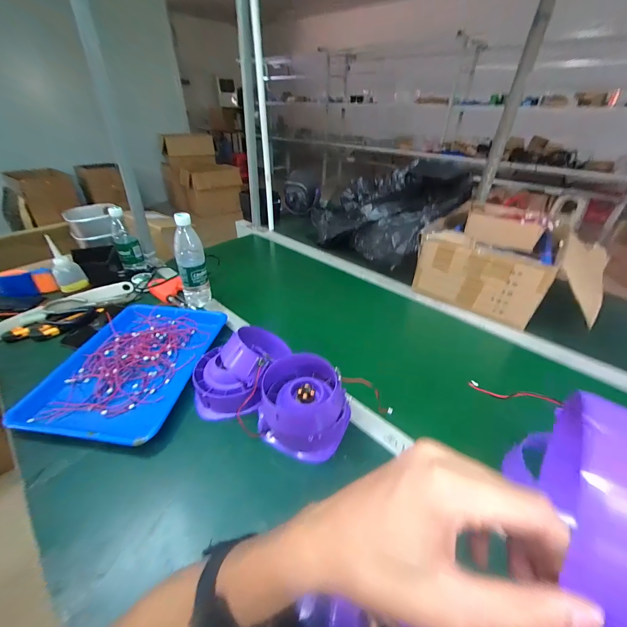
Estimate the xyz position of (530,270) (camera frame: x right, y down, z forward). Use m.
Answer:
(0.472, -0.094, 0.634)

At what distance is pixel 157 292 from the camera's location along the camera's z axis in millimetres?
782

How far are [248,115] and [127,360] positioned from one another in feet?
2.90

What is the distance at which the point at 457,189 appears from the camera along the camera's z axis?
0.92m

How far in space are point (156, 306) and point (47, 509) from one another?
42.8 centimetres

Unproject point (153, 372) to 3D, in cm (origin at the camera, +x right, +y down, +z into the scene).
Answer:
(-31.0, 11.4, 56.5)

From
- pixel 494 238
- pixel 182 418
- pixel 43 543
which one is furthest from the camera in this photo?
pixel 494 238

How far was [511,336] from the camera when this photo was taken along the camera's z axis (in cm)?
68.7

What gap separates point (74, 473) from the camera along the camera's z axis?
16.42 inches

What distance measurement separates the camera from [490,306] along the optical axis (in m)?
0.72

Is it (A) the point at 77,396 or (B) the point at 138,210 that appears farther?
(B) the point at 138,210

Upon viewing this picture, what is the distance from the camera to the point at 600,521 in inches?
5.05

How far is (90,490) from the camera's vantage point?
40.1 cm

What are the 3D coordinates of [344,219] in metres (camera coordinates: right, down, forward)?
(0.103, -0.308, 0.960)

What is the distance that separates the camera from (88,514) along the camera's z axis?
38.1 centimetres

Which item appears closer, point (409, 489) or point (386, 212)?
point (409, 489)

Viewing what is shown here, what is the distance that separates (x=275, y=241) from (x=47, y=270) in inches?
27.61

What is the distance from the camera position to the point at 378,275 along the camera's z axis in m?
0.91

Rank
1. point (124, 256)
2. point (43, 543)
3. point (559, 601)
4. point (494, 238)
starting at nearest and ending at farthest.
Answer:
point (559, 601), point (43, 543), point (494, 238), point (124, 256)

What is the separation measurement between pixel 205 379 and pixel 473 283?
65.1 centimetres

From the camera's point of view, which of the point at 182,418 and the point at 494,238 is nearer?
the point at 182,418

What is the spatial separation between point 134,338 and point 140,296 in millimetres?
192

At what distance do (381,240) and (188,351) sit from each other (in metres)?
0.59
